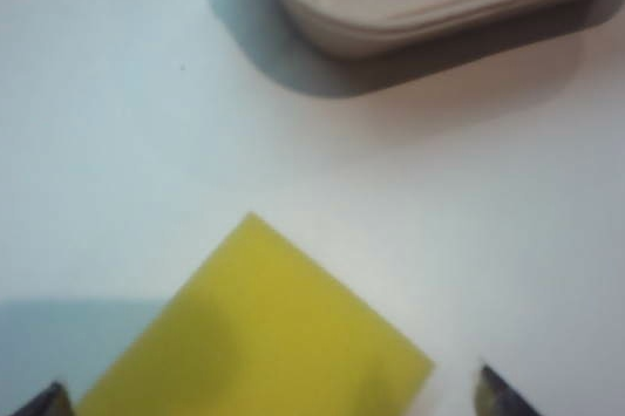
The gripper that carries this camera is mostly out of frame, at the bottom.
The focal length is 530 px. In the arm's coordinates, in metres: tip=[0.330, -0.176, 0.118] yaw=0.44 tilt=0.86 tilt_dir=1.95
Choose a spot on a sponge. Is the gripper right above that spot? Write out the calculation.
Sponge: at (255, 360)
Going straight down, the gripper lands at: (270, 390)
Gap right in the image ≈ -0.004 m
Gap up in the image ≈ 0.008 m
Image right, in the arm's axes = (cos(yaw), sin(yaw)) = (cos(0.44), sin(0.44)) = (0.905, 0.426)
Image up, in the arm's axes = (-sin(yaw), cos(yaw)) = (-0.426, 0.905)
Move = gap right * image right + gap up * image up = -0.004 * (0.905, 0.426) + 0.008 * (-0.426, 0.905) = (-0.007, 0.006) m
Target = tip + move = (0.330, -0.176) + (-0.007, 0.006) = (0.323, -0.170) m
Length of the move = sqrt((-0.007)^2 + 0.006^2) = 0.009 m
Lined up (within 0.02 m)? 0.009 < 0.02, so yes
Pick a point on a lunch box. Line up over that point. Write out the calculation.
Lunch box: at (347, 35)
Going straight down, the gripper lands at: (270, 390)
Gap right in the image ≈ 0.019 m
Gap up in the image ≈ 0.108 m
Image right, in the arm's axes = (cos(yaw), sin(yaw)) = (cos(0.44), sin(0.44)) = (0.905, 0.426)
Image up, in the arm's axes = (-sin(yaw), cos(yaw)) = (-0.426, 0.905)
Move = gap right * image right + gap up * image up = 0.019 * (0.905, 0.426) + 0.108 * (-0.426, 0.905) = (-0.029, 0.106) m
Target = tip + move = (0.330, -0.176) + (-0.029, 0.106) = (0.301, -0.070) m
Length of the move = sqrt((-0.029)^2 + 0.106^2) = 0.110 m
Lined up already (within 0.02 m)? 0.110 >= 0.02, so no
